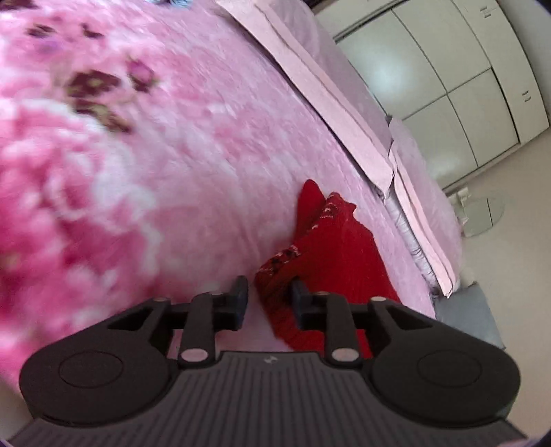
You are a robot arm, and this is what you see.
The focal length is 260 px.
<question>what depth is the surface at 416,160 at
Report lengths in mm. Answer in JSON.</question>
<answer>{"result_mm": 852}</answer>
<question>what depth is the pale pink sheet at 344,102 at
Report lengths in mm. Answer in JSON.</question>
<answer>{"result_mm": 638}</answer>
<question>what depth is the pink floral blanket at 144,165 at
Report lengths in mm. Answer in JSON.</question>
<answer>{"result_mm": 157}</answer>
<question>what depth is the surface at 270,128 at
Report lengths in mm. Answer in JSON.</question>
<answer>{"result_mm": 394}</answer>
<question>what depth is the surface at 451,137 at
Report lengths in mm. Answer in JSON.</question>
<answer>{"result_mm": 1914}</answer>
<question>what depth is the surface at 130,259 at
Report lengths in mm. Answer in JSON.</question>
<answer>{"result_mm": 120}</answer>
